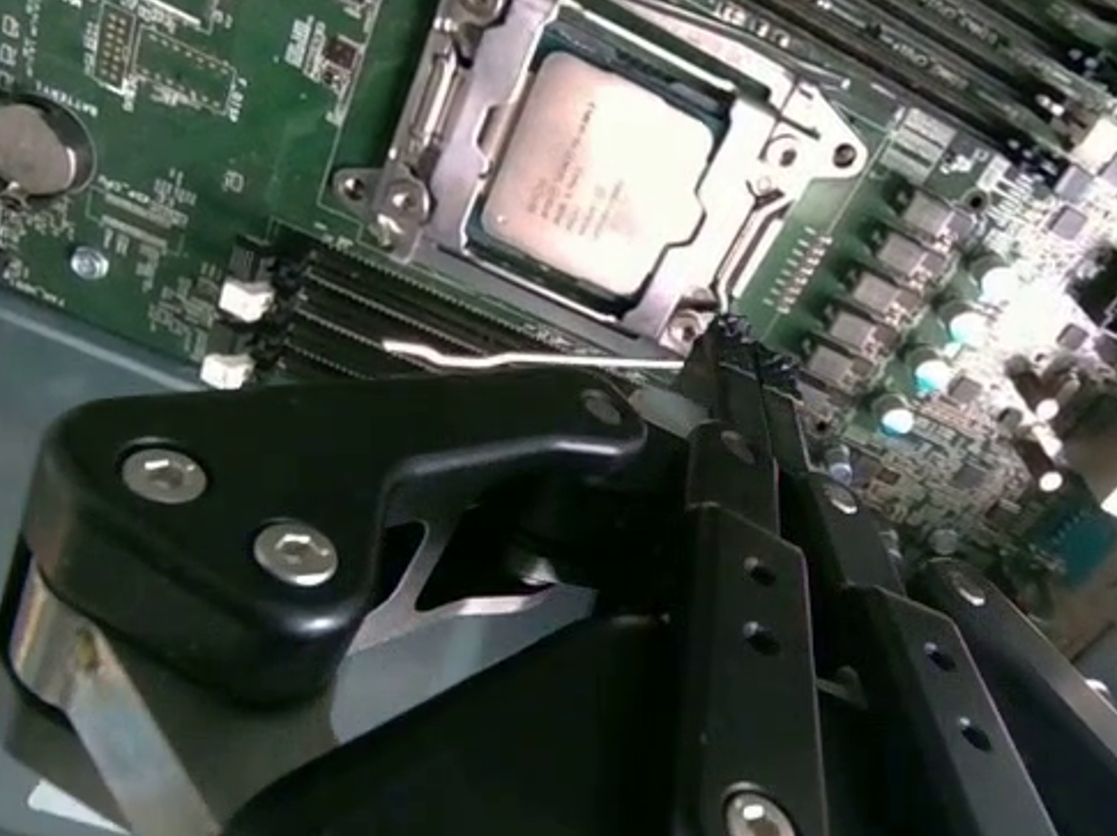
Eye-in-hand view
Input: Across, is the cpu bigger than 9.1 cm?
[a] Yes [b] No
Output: b
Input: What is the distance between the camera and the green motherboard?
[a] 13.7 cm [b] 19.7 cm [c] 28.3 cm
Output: b
